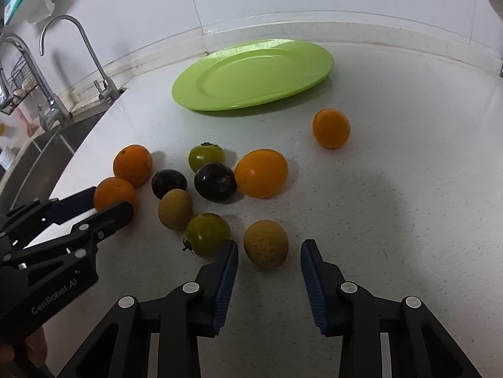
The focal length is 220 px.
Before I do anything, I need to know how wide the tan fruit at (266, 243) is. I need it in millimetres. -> Something like 25mm.
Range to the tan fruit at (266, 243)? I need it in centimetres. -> It's roughly 11.5cm from the lens.
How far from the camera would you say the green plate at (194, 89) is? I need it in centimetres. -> Its depth is about 26.2cm.
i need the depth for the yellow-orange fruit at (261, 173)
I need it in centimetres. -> The yellow-orange fruit at (261, 173) sits about 14.1cm away.
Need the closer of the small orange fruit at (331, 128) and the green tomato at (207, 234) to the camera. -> That would be the green tomato.
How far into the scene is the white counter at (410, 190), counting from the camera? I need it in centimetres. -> 14.4cm or so.
